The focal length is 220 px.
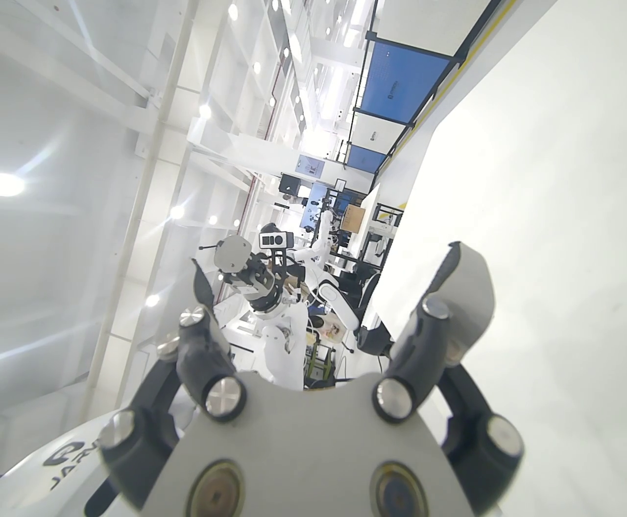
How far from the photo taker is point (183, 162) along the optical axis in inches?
114.70

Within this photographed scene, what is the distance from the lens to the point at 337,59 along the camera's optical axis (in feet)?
14.615

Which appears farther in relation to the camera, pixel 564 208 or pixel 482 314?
pixel 564 208

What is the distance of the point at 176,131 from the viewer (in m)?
2.847

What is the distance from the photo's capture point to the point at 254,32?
133.31 inches

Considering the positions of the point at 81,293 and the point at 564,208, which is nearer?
the point at 564,208

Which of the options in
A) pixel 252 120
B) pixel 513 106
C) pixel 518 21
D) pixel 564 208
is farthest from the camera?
pixel 252 120

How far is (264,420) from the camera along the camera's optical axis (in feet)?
0.182

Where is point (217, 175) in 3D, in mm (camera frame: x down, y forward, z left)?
(-1171, 3808, 1969)

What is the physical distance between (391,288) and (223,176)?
4168 mm

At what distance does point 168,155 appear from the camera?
285.8 cm

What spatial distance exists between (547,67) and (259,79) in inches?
192.24

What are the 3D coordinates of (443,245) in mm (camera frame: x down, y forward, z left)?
(5, 389, -203)

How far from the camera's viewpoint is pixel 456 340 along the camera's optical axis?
77 millimetres

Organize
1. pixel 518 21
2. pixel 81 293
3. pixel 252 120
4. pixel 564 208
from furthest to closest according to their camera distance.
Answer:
pixel 252 120 > pixel 81 293 > pixel 518 21 > pixel 564 208

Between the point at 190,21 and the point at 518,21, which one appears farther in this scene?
the point at 190,21

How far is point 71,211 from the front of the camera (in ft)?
7.517

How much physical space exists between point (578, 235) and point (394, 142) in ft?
13.914

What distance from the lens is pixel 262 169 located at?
12.502 feet

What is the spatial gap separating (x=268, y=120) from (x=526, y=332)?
5201 millimetres

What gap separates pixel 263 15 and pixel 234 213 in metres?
3.388

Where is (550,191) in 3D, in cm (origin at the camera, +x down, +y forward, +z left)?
(-5.1, 21.9, -22.1)

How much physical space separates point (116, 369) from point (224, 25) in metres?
4.817
